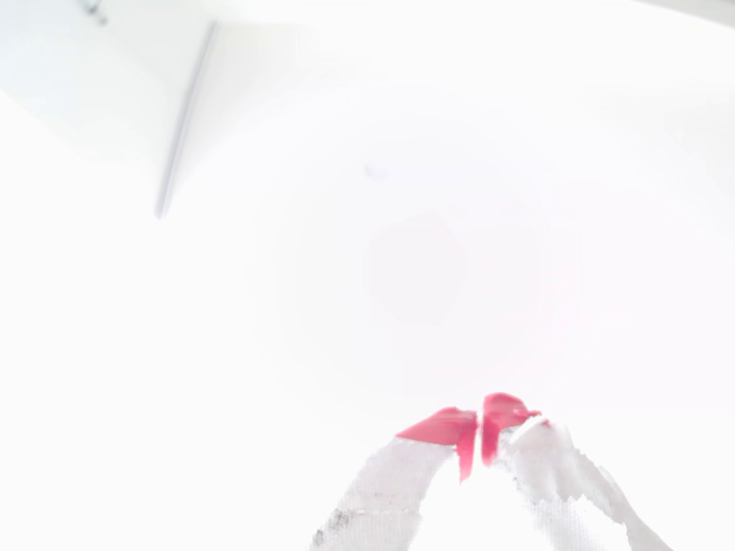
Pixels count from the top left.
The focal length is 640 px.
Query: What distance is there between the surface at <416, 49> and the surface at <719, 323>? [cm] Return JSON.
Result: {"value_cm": 12.9}
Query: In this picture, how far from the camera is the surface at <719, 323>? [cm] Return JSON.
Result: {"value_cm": 17.3}
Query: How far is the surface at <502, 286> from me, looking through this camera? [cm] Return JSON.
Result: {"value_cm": 17.9}
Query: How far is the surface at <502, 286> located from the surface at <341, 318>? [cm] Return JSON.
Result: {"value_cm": 4.7}
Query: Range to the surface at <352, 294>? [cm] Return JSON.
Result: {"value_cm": 18.1}
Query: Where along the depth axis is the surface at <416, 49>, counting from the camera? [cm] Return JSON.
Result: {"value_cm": 18.3}
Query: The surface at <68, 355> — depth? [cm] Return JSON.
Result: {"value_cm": 18.8}
